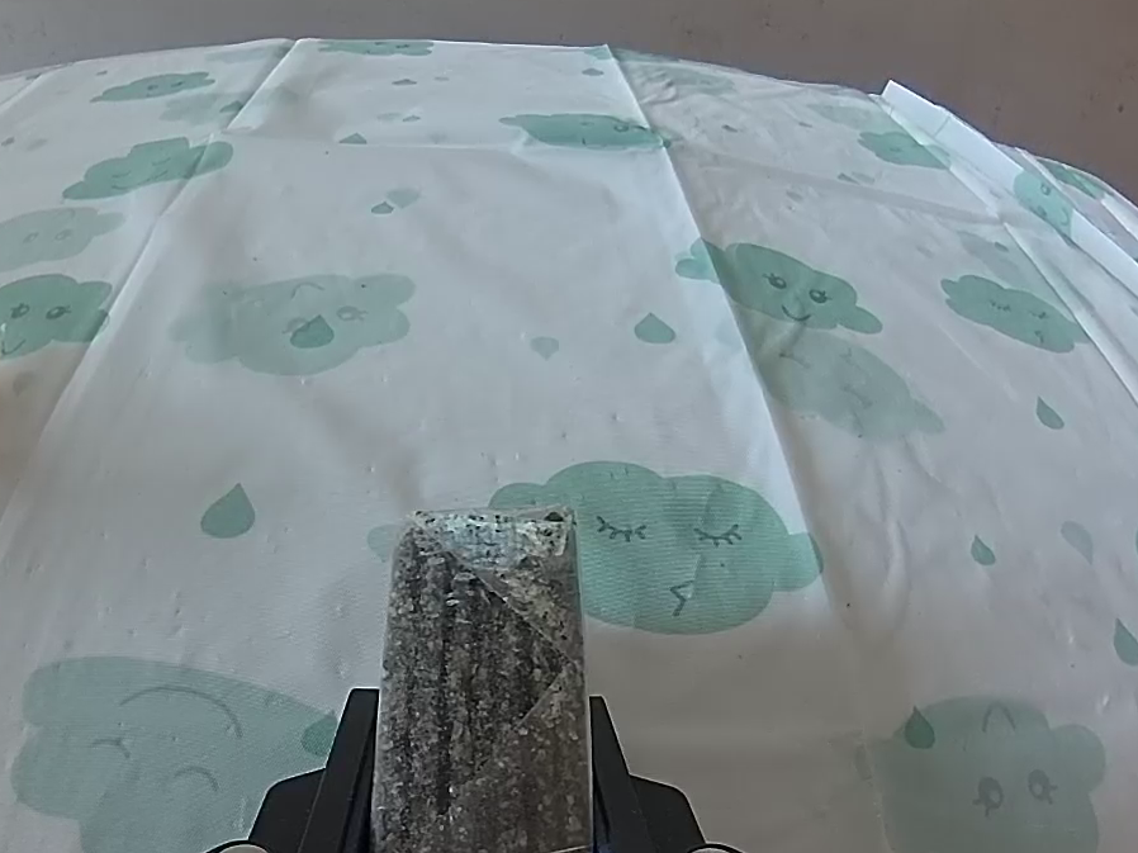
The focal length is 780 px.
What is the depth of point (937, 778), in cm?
12.3
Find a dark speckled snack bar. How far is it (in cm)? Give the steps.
Location: (484, 786)
Edge pixels: (379, 724), (587, 724)
Apparent size = 587 − 379 = 208 px
Actual size ≈ 2.5 cm
Distance from the camera = focal length × actual size / apparent size = 780 × 2.5 / 208 = 9.4 cm
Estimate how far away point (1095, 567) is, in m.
0.157
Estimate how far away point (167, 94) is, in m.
0.330
